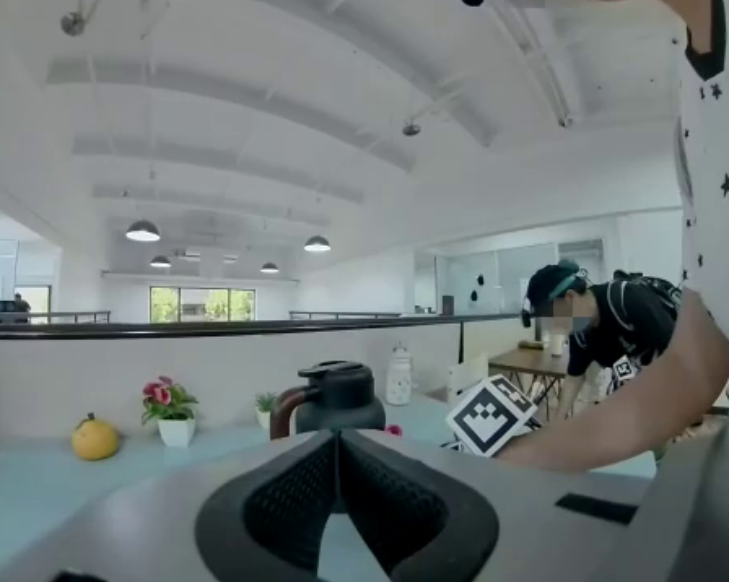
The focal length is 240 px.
depth to the spot at pixel (516,163) (m)	3.24
Distance (the spot at pixel (116,191), the spot at pixel (467,121)) (m)	5.94
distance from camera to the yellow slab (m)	not in this picture
kettle pixel	(331,397)
